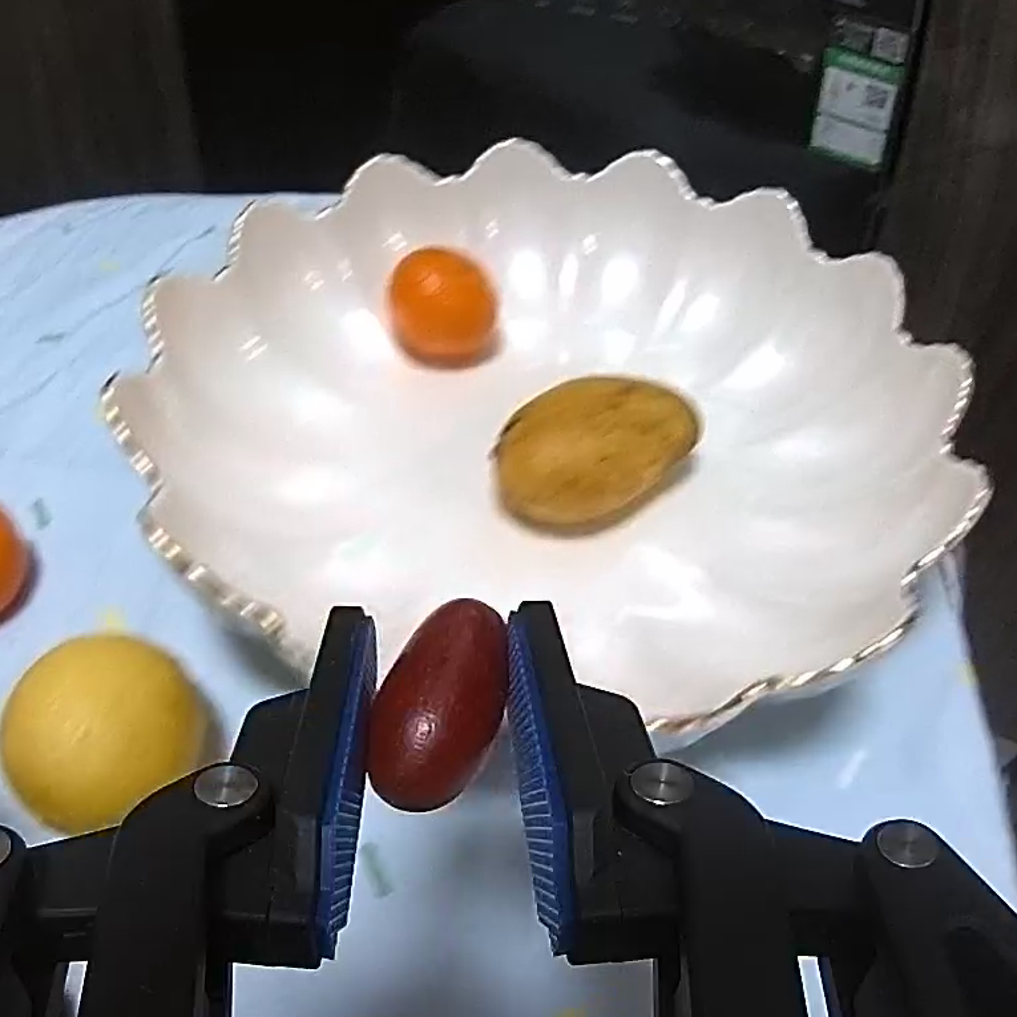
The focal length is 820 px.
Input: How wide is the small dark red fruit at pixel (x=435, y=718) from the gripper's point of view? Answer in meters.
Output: 0.018
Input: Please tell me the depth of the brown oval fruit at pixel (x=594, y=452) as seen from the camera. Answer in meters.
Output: 0.251
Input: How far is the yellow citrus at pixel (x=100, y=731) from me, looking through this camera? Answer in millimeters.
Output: 174
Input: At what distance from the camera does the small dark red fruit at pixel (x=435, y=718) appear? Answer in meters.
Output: 0.103
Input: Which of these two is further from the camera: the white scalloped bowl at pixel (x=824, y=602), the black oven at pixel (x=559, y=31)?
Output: black oven
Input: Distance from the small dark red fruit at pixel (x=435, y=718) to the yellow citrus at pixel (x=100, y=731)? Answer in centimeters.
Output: 11.4
